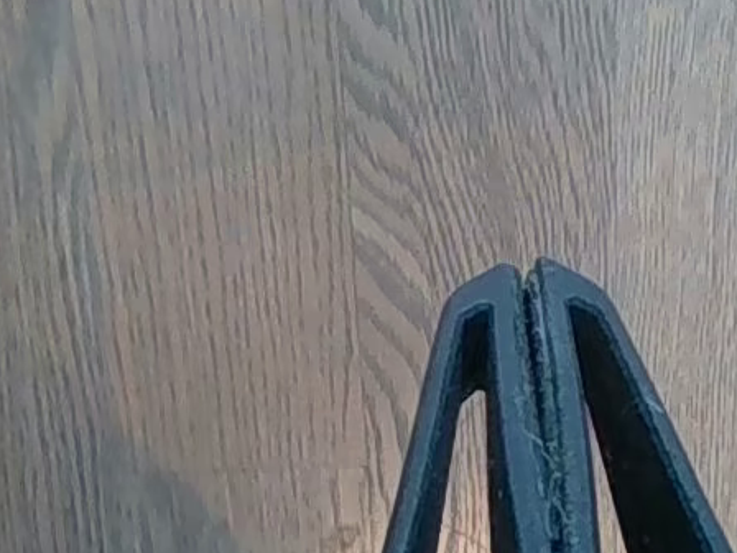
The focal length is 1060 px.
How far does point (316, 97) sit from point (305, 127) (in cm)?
1.5

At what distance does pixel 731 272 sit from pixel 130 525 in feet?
1.067

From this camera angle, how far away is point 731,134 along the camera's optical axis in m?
0.482

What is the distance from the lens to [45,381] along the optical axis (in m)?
0.535

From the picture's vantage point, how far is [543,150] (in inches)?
19.36

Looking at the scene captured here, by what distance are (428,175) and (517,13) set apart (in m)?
0.083

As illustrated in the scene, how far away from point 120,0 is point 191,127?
64mm

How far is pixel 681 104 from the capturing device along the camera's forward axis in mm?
482

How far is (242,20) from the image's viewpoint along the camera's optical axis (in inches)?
19.46

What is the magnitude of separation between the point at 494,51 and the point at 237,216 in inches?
5.60

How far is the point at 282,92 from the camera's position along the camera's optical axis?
0.498 meters

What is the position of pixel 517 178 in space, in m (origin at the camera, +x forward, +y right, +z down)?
(0.495, 0.070, -0.045)

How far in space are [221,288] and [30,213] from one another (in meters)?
0.097

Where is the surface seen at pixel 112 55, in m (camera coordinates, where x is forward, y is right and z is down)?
(0.502, -0.116, -0.101)

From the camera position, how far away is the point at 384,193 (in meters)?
0.502

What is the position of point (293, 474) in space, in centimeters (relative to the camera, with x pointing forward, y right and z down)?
(53.3, -3.7, 10.0)

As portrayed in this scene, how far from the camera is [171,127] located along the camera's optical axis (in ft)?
1.660

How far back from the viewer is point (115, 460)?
1.771 ft
